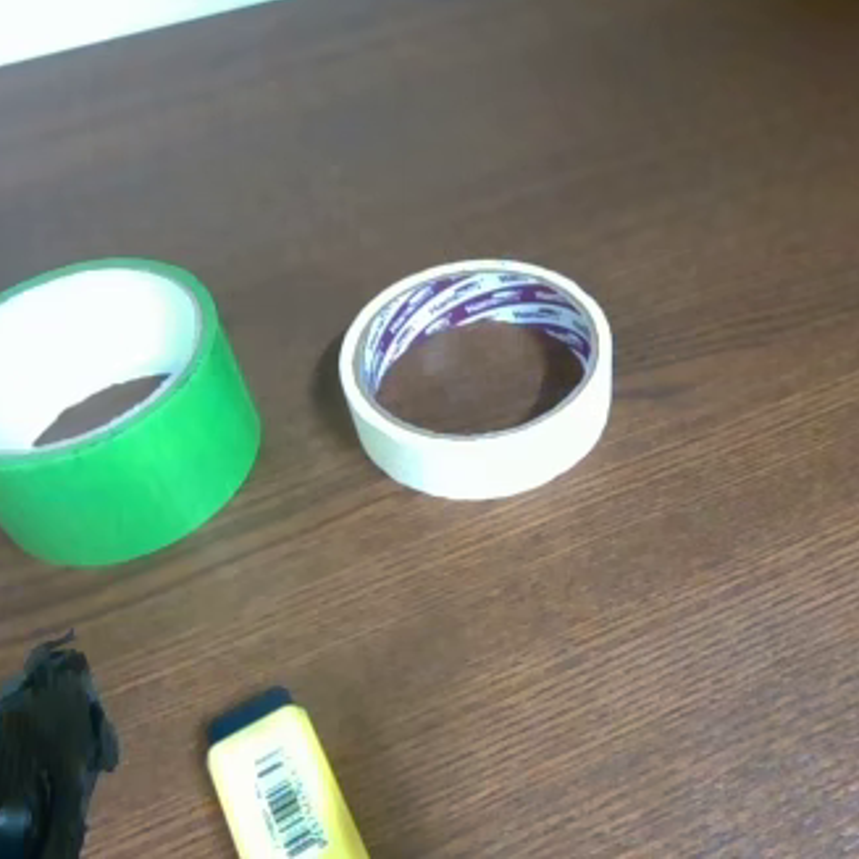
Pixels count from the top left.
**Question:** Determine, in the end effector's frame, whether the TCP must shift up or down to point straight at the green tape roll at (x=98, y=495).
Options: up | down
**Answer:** down

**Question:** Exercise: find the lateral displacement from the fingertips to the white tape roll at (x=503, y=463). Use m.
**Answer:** left 0.006 metres

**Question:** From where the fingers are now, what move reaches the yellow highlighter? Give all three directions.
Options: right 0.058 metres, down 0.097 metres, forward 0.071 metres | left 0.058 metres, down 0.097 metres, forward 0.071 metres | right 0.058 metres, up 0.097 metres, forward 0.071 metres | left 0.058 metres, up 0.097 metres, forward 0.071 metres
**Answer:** left 0.058 metres, down 0.097 metres, forward 0.071 metres

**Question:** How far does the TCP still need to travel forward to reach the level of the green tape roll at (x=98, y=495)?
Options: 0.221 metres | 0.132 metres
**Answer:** 0.132 metres

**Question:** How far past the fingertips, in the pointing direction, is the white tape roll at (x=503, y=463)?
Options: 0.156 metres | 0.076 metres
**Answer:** 0.156 metres

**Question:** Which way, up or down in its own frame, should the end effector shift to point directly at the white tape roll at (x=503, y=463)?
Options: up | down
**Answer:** down

